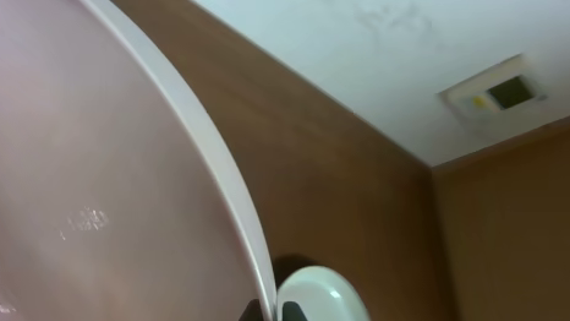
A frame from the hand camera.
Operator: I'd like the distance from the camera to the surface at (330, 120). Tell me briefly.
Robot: The camera is 66.8cm from the surface at (330, 120).
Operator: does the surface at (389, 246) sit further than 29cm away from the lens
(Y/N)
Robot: Y.
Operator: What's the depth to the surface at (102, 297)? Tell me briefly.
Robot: About 13.5cm.
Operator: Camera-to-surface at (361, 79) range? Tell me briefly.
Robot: It's about 66.1cm away.
